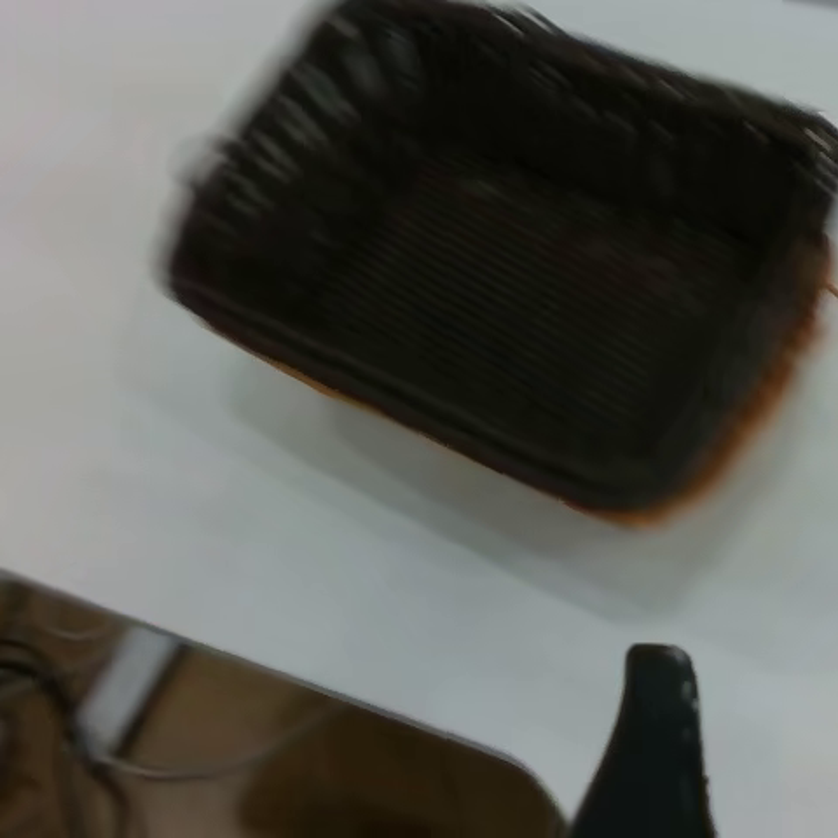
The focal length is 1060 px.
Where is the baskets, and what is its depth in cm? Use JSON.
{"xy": [508, 281], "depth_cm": 63.4}
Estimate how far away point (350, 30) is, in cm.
60.6
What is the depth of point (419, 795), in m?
1.339
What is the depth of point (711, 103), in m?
0.518
